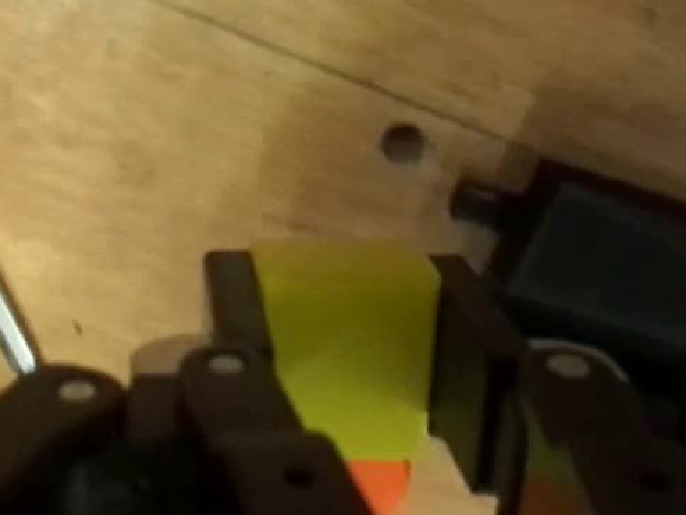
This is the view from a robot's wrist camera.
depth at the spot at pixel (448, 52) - 20.5 cm
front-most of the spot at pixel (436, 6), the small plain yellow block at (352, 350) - the small plain yellow block at (352, 350)
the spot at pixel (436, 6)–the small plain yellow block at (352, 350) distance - 7.7 cm
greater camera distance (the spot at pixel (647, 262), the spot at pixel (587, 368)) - the spot at pixel (647, 262)
